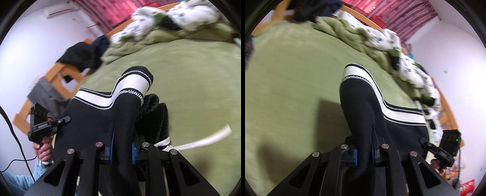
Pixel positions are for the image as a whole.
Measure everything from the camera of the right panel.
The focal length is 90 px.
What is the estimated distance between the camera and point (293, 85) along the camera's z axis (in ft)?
0.630

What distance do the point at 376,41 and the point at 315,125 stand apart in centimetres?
66.5

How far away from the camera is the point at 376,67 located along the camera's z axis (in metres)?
0.623

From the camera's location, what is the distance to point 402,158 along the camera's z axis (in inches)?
2.53

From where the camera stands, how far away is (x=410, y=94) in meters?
0.815

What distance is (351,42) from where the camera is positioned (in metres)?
0.543

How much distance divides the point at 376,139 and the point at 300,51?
1.309ft

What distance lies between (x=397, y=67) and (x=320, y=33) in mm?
648

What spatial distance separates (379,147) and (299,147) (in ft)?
0.526

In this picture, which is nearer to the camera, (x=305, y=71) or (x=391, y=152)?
(x=391, y=152)

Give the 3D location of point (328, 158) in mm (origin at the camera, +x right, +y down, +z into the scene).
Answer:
(-30, 46, 65)

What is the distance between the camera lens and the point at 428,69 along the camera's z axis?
4.775 feet

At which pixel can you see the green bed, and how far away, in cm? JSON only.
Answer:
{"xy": [290, 75], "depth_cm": 19.5}

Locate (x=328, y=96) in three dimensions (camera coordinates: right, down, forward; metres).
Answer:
(-0.101, -0.023, 0.252)

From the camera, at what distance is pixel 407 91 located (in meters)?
0.807

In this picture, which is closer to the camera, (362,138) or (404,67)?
(362,138)

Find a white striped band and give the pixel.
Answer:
(402, 115)

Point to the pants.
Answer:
(359, 108)

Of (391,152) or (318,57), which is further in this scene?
(318,57)

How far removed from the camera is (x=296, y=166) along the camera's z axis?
11.0 cm
